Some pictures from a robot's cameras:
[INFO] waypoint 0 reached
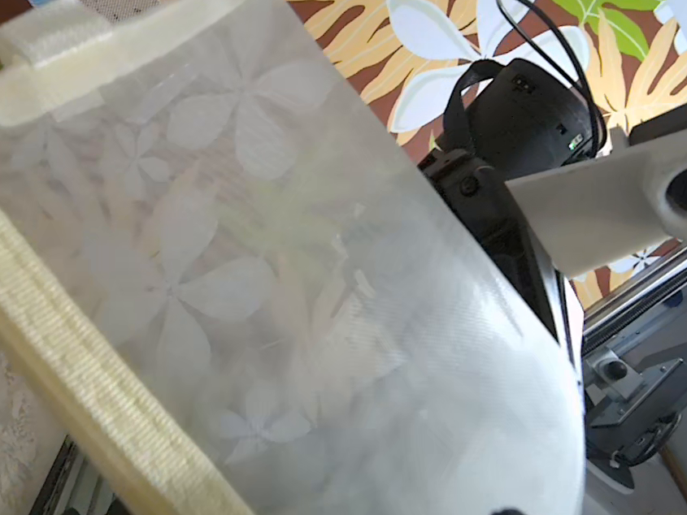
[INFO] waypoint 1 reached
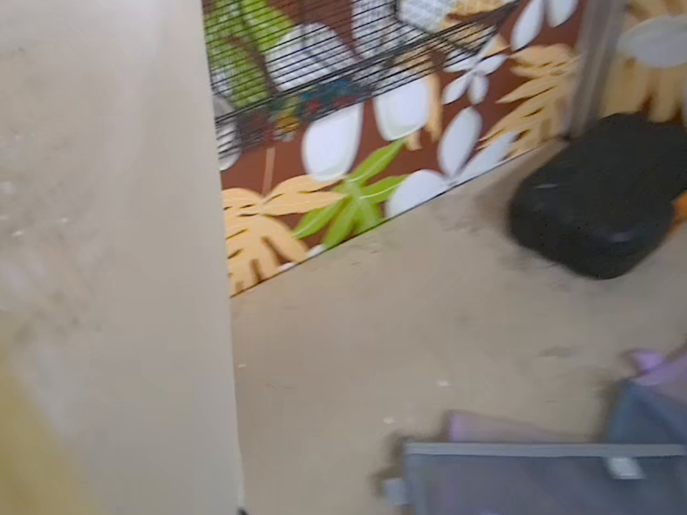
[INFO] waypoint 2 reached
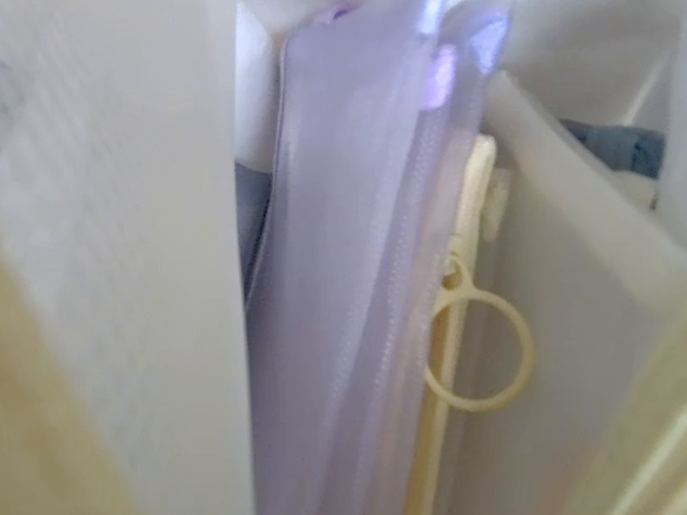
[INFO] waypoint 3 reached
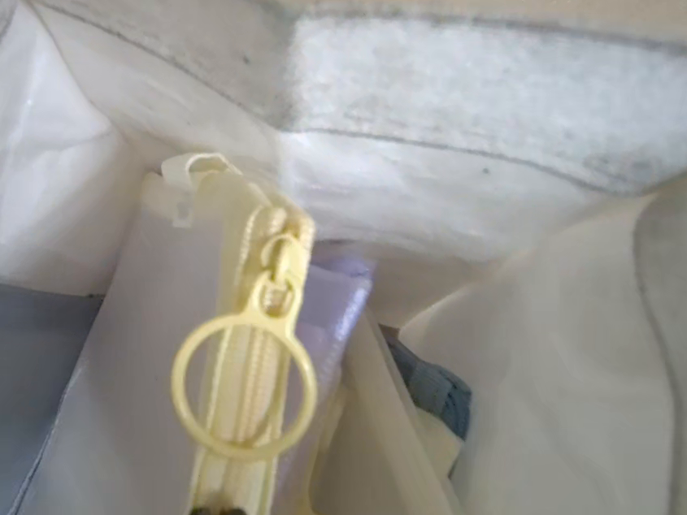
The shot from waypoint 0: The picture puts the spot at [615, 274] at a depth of 35.0 inches.
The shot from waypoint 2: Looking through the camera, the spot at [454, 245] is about 5.1 inches away.
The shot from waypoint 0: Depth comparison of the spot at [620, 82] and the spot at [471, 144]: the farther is the spot at [620, 82].
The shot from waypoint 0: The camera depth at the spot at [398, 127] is 30.2 inches.
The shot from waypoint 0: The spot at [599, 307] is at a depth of 34.6 inches.
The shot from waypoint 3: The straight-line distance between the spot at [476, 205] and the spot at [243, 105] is 1.9 inches.
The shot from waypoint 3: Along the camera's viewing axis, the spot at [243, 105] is 3.6 inches out.
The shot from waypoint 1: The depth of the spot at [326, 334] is 25.6 inches.
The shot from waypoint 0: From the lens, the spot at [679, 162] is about 9.0 inches away.
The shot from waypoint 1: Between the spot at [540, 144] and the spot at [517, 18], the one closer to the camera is the spot at [517, 18].
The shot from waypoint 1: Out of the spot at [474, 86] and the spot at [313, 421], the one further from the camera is the spot at [474, 86].
